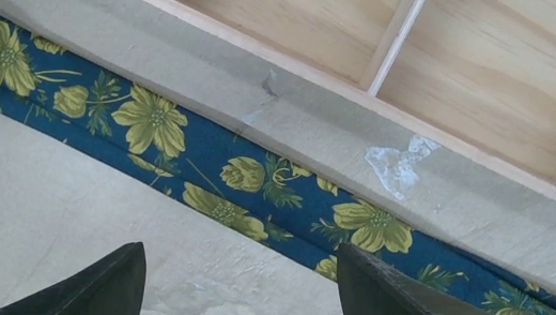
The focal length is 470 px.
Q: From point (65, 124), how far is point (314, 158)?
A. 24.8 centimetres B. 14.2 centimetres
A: B. 14.2 centimetres
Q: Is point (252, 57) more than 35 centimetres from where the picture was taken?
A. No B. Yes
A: A. No
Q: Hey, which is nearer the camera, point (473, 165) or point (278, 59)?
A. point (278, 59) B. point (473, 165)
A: A. point (278, 59)
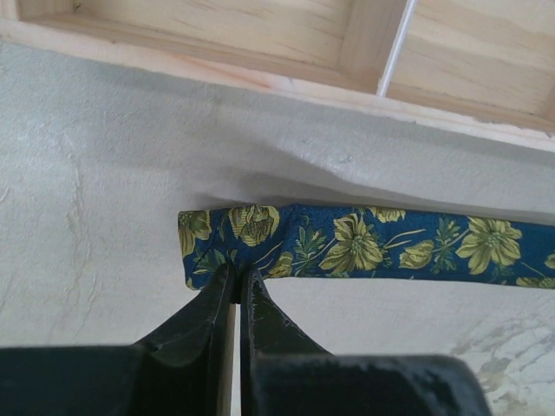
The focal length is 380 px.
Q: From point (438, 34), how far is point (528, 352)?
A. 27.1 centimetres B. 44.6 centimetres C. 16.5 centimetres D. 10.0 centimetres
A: A. 27.1 centimetres
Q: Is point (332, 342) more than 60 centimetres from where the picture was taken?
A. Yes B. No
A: B. No
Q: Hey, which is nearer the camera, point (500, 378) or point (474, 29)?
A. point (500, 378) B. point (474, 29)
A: B. point (474, 29)
